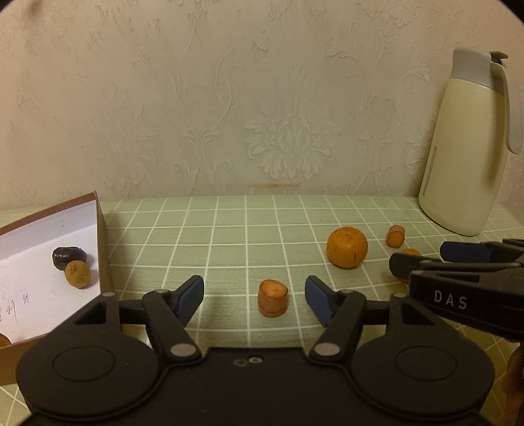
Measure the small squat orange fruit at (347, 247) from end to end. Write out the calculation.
Real size ≈ 3.9 cm
Endpoints: (347, 226), (347, 268)
Size in pixels = 268 - 226 = 42 px
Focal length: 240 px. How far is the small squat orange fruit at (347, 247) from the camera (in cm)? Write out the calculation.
Distance = focal length * real size / size in pixels = 240 * 3.9 / 42 = 22.3 cm
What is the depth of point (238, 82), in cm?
28.6
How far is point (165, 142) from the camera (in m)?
0.323
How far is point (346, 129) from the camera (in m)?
0.325
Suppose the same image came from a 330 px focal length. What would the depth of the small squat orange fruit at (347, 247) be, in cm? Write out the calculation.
Distance = focal length * real size / size in pixels = 330 * 3.9 / 42 = 30.6 cm
